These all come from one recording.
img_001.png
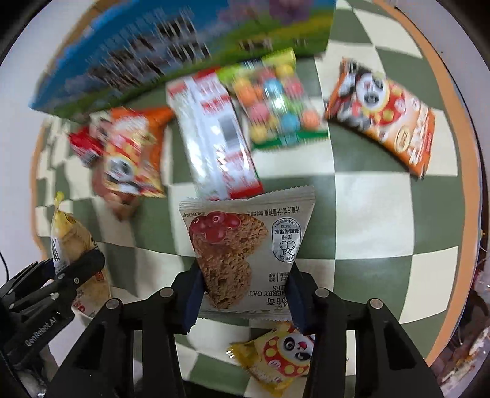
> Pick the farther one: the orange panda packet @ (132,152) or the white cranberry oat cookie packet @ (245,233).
the orange panda packet
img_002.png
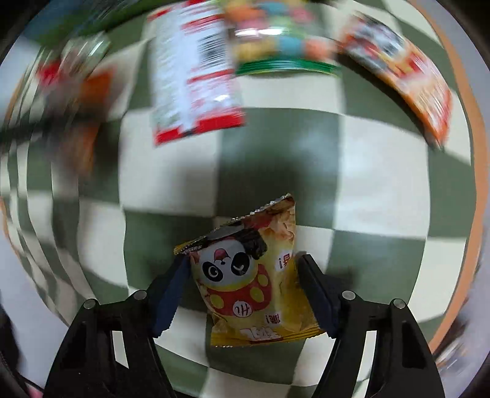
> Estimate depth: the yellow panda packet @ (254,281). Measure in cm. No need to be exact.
11 cm
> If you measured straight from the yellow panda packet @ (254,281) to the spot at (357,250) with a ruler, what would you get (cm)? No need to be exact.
8 cm
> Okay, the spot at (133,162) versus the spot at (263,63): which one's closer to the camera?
the spot at (263,63)
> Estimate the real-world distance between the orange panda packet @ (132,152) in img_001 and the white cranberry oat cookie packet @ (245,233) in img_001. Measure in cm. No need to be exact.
15 cm
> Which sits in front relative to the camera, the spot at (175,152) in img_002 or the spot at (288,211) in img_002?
the spot at (288,211) in img_002
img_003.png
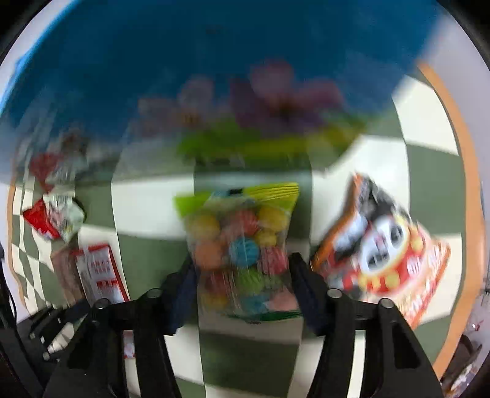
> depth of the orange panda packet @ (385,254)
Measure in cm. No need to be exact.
9 cm
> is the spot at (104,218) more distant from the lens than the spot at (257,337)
yes
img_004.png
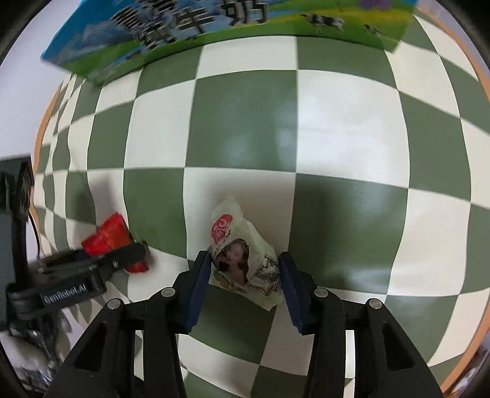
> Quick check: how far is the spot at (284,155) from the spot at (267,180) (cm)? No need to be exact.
2 cm
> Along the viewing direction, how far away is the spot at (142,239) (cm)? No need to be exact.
15 cm
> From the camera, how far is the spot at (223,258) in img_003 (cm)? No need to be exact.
10 cm
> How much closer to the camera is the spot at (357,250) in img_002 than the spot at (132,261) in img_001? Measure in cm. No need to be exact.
8 cm
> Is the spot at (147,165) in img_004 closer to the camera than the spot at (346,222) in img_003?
no
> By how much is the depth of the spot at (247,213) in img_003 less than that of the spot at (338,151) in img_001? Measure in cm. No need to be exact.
4 cm
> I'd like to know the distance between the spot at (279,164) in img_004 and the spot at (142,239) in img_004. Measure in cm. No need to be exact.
13 cm
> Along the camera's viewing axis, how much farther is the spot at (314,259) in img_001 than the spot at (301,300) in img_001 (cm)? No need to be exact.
7 cm
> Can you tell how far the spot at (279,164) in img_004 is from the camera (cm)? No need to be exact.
11 cm
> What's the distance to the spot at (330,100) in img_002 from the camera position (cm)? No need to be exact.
10 cm
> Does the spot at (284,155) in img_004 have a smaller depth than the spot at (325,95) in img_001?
yes
